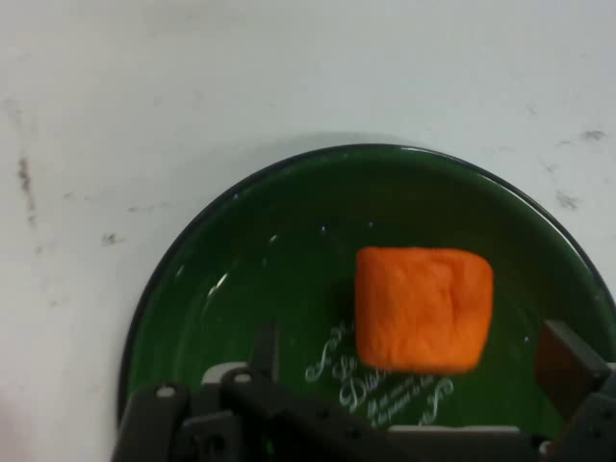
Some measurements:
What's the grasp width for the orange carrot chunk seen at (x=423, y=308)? 59 mm
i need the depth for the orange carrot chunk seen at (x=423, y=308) 244 mm
